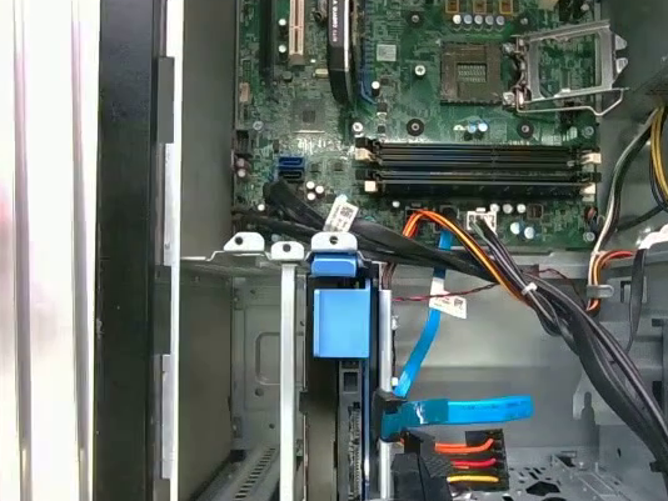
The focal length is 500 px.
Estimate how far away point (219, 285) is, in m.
0.31
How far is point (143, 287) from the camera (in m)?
0.17
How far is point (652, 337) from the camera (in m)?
0.35
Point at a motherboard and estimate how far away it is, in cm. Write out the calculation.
Pixel: (385, 96)
Endpoints: (236, 112), (595, 116)
Apparent span = √((595 - 236)² + (116 - 112)²) = 359 px
Actual span ≈ 24.4 cm
Depth = focal length × actual span / apparent span = 500 × 24.4 / 359 = 34.0 cm
